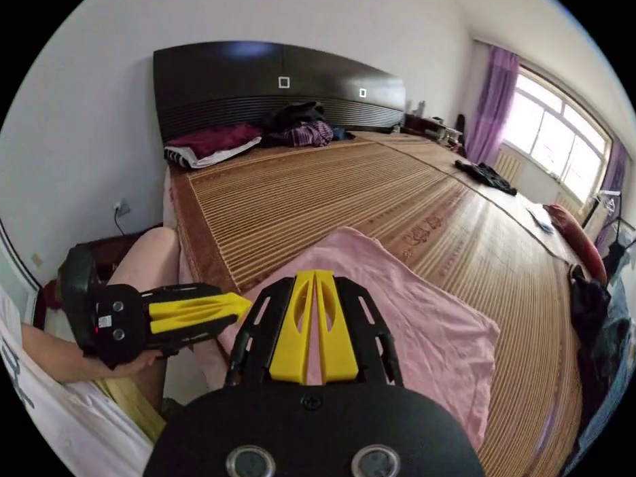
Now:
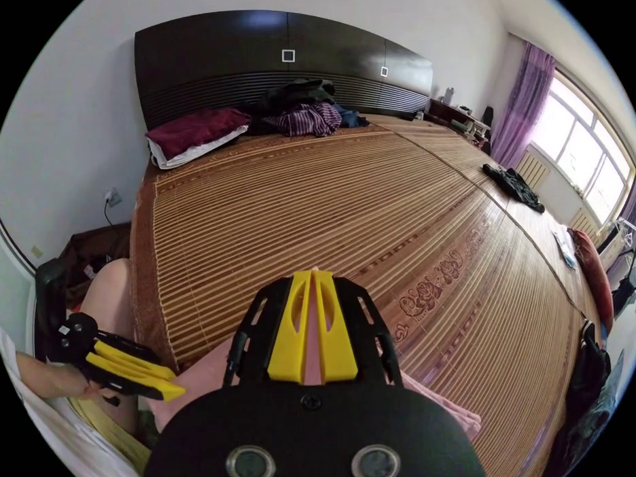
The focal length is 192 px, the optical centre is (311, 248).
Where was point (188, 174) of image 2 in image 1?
[218, 171]
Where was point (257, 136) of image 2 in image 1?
[267, 147]
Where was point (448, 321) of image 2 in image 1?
[439, 251]
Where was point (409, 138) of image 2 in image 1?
[389, 146]
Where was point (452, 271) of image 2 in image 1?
[435, 224]
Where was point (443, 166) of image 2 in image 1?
[419, 163]
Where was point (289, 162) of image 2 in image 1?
[299, 163]
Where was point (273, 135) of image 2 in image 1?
[280, 146]
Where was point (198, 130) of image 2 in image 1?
[221, 138]
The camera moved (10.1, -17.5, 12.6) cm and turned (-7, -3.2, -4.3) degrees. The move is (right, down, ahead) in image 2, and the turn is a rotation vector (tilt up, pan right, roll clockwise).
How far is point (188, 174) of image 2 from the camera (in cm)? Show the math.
Same point in image 1: (218, 171)
Lens distortion: too large to triangulate
Depth ≈ 55.9 cm
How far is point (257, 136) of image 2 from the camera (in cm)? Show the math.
Same point in image 1: (267, 147)
Lens distortion: too large to triangulate
Depth ≈ 76.8 cm
